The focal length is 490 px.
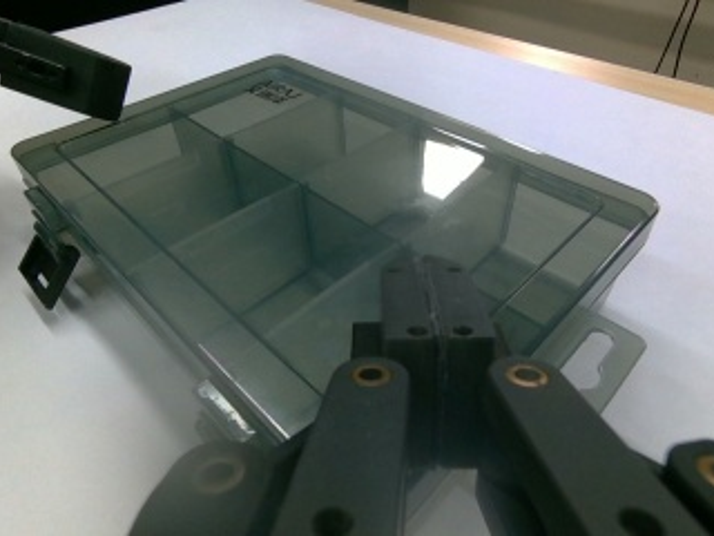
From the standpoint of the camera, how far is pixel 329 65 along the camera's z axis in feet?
1.180

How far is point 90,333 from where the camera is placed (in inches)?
7.03

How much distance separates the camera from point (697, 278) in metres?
0.184

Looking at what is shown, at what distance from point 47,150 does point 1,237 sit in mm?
56

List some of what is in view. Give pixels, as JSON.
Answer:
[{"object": "box", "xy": [264, 190]}]

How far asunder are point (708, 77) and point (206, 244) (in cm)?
145.8

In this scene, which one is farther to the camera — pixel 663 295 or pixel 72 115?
pixel 72 115

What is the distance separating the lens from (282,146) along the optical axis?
21.7cm

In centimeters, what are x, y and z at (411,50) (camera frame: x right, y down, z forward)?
(4.3, -17.0, 37.6)

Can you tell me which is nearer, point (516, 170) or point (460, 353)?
point (460, 353)

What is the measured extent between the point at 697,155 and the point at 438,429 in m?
0.255

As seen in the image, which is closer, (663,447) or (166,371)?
(663,447)

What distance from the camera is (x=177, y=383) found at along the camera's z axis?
161mm

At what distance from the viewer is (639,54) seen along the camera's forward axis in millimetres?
1238

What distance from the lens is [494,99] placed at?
1.005ft

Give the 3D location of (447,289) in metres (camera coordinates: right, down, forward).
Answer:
(0.017, 0.004, 0.092)

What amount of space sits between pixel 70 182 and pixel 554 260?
7.24 inches

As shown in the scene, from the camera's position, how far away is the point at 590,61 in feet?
1.330
